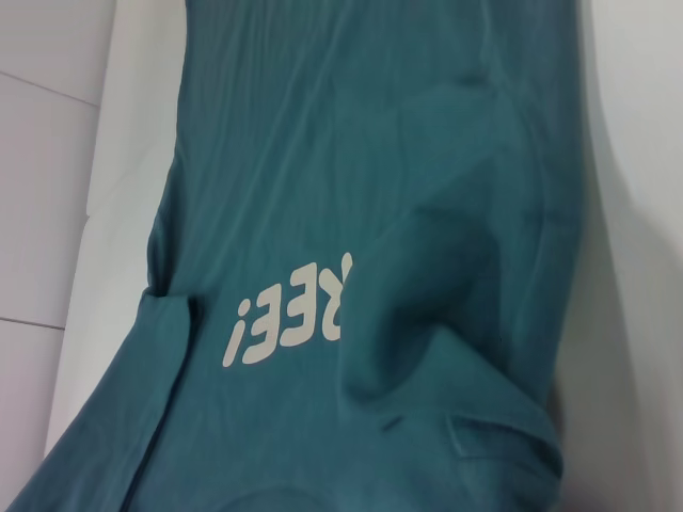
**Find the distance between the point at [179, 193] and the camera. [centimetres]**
The camera is 63.8 centimetres from the point at [179, 193].

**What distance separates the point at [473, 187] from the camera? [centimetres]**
Looks like 28.8 centimetres.

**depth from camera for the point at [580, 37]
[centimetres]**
Around 27.8 centimetres.

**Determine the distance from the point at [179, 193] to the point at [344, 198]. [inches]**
Somewhere around 11.6 inches.

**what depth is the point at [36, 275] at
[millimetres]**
It's about 969 millimetres away.

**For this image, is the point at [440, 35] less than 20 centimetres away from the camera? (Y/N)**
N

